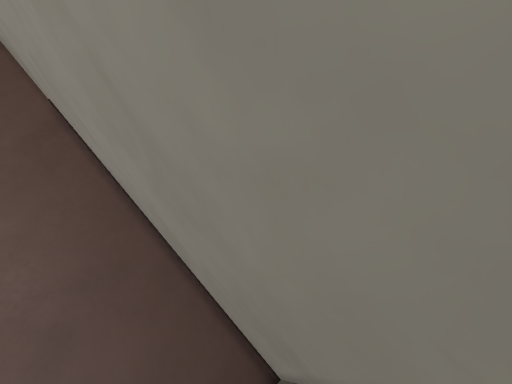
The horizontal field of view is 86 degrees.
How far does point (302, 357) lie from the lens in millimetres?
634

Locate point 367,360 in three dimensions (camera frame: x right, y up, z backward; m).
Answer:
(0.146, -0.220, -0.361)

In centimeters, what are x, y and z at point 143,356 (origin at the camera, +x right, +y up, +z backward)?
(-50.6, -74.0, -124.3)

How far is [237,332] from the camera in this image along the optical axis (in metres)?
1.298

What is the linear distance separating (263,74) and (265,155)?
0.079m

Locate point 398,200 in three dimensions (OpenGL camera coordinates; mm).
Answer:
(91, -5, -176)

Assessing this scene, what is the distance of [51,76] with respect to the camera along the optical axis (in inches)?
44.60

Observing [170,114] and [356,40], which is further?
[170,114]

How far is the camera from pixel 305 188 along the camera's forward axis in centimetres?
24.4

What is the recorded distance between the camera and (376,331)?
11.70 inches

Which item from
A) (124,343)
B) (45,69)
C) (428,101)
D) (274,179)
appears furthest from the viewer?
(124,343)

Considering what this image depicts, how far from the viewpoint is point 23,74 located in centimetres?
214.6

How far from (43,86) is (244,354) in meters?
1.938

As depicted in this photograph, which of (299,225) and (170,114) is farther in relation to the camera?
(170,114)

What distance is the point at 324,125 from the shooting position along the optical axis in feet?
0.611

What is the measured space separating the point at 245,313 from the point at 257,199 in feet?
2.202

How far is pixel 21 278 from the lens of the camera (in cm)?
137.0

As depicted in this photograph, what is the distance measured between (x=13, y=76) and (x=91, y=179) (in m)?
1.247

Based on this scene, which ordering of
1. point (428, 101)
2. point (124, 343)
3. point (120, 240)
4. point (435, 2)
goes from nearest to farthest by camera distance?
1. point (435, 2)
2. point (428, 101)
3. point (124, 343)
4. point (120, 240)

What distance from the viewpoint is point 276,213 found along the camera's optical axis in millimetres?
315

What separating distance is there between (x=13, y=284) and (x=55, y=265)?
7.37 inches

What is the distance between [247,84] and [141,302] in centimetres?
141.6

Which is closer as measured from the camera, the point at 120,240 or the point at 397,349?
the point at 397,349
